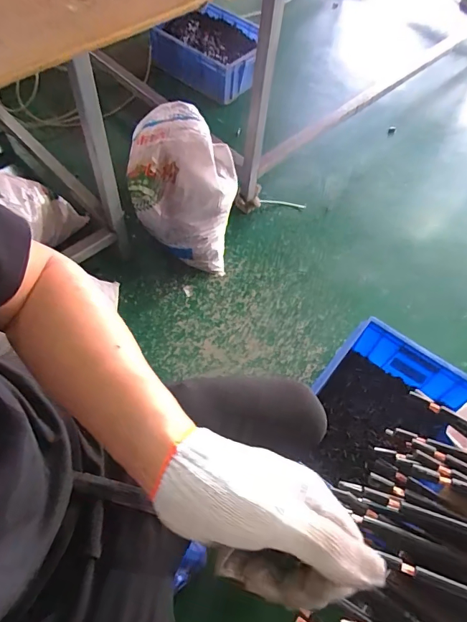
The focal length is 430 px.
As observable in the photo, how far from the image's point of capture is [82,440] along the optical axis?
0.51 metres

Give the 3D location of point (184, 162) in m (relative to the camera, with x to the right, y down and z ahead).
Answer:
(-0.156, -0.466, 1.375)

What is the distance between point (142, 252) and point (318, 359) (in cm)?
73.8

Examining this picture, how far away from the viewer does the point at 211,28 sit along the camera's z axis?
2083mm

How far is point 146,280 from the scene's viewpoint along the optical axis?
1484 millimetres

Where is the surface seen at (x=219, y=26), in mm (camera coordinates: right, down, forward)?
(-68, -1334, 2099)

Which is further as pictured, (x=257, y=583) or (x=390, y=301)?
(x=390, y=301)

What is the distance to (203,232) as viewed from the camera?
138.1cm

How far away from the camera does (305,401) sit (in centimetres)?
65.2

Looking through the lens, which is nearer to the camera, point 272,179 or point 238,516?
point 238,516

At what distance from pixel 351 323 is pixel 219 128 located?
1141mm

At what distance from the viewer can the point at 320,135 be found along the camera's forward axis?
172.8 centimetres

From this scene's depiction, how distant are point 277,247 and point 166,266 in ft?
1.28

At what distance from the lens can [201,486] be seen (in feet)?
0.81

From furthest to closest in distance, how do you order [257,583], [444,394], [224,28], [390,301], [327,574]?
1. [224,28]
2. [390,301]
3. [444,394]
4. [257,583]
5. [327,574]

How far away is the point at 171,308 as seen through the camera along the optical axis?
54.13 inches

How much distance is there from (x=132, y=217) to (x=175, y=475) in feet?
4.64

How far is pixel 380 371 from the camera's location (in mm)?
1295

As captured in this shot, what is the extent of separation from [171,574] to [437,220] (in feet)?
5.52

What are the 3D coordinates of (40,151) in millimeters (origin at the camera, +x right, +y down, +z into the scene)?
(-695, -572, 1548)

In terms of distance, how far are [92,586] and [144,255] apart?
3.998 feet

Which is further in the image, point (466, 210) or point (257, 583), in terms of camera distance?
point (466, 210)

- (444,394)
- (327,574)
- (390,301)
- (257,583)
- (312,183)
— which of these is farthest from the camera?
(312,183)
